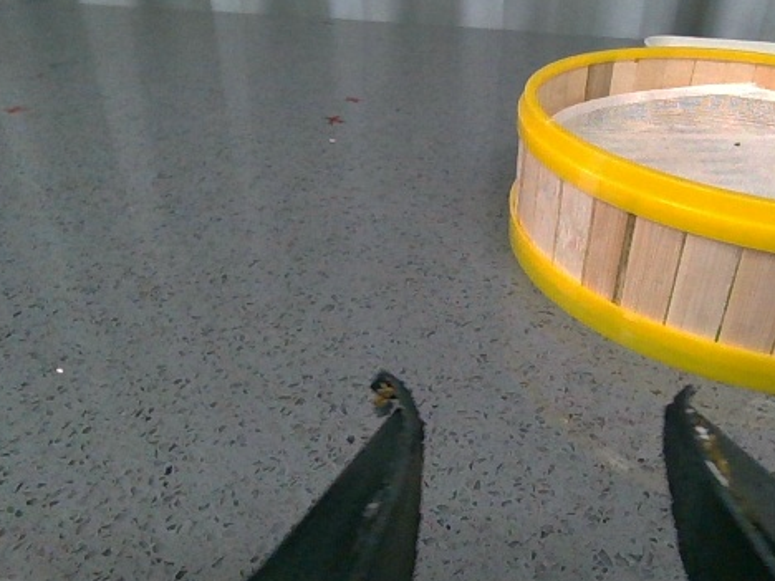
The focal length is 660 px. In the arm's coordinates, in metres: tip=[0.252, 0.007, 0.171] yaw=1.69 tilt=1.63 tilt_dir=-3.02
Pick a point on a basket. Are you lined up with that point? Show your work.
Basket: pixel (772, 292)
Where the gripper would land if lowered straight down: below the image
Gap right in the image ≈ 0.085 m
Gap up in the image ≈ 0.102 m
Image right, in the arm's axes = (cos(yaw), sin(yaw)) = (cos(1.69), sin(1.69)) = (-0.119, 0.993)
Image up, in the arm's axes = (-sin(yaw), cos(yaw)) = (-0.993, -0.119)
Move = gap right · image right + gap up · image up = 0.085 · (-0.119, 0.993) + 0.102 · (-0.993, -0.119) = (-0.111, 0.072) m
Target = tip + move = (0.252, 0.007) + (-0.111, 0.072) = (0.141, 0.079) m
Distance to move = √((-0.111)² + 0.072²) = 0.132 m
Lined up (within 0.02 m)? 0.132 ≥ 0.02, so no
